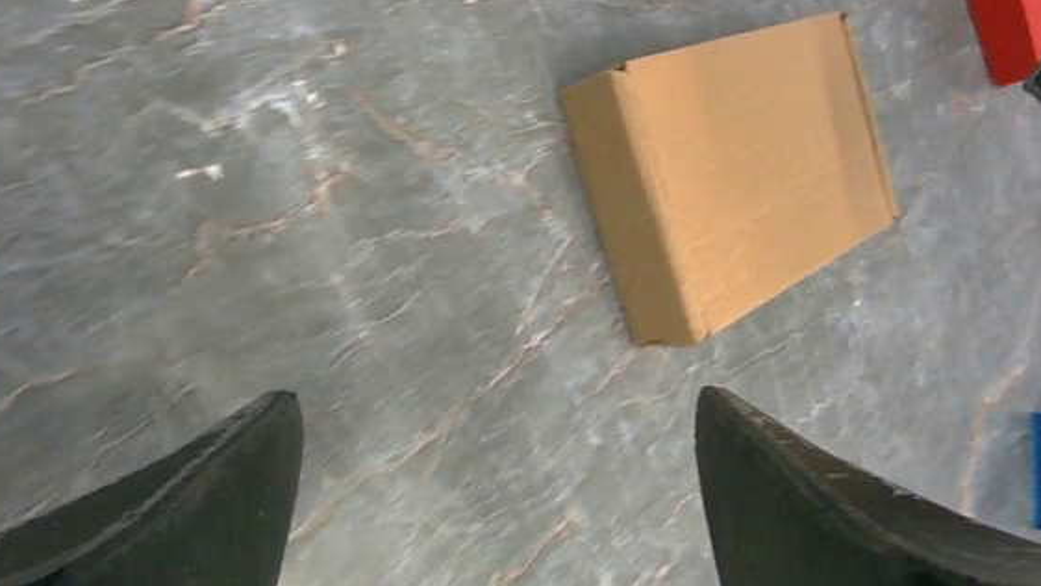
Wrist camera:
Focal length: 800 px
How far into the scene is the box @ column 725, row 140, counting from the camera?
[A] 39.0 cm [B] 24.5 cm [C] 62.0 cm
B
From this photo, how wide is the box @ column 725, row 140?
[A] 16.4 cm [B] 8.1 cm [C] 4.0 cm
B
